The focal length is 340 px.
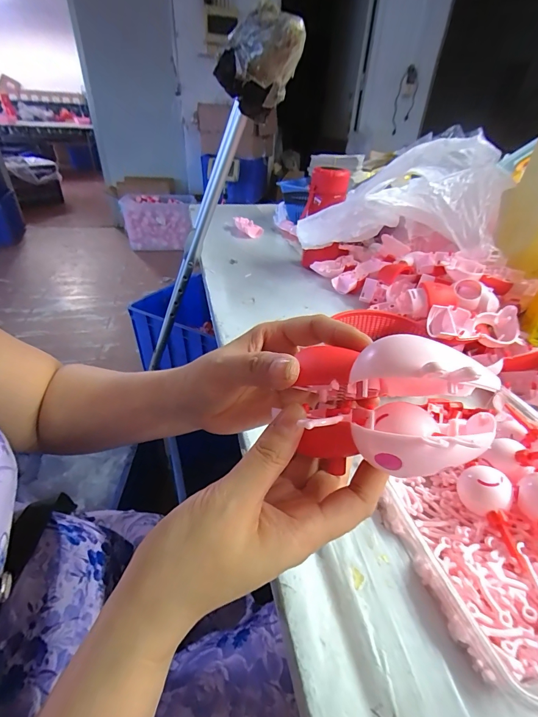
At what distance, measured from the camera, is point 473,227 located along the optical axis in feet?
1.631

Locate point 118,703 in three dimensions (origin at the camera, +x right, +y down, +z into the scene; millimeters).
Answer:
(-64, 147, 146)

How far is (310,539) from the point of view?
16.1cm

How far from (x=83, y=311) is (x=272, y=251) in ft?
5.949

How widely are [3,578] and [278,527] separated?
19.3 centimetres

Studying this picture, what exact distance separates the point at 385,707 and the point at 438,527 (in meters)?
0.112

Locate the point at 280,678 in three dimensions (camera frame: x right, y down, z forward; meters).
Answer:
(0.008, 0.218, 0.233)

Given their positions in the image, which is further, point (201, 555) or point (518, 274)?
point (518, 274)

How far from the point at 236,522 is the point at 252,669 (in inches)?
6.81

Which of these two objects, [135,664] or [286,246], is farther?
[286,246]

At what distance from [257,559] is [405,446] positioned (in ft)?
0.269

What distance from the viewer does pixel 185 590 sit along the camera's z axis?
0.147 meters

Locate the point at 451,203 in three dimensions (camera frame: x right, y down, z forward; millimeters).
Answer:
(269, -229, 505)

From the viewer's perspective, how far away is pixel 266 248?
82.9cm

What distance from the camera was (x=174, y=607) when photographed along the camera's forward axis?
0.485 ft

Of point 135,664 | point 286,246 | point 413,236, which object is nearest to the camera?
point 135,664

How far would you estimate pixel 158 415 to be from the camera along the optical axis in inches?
10.81

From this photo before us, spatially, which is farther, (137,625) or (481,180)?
(481,180)

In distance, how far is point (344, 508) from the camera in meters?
0.170

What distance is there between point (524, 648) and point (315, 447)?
0.160 m

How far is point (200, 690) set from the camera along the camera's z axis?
0.800 ft

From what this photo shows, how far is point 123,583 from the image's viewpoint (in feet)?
0.513

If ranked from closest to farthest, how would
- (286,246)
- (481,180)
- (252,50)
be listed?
(252,50) < (481,180) < (286,246)
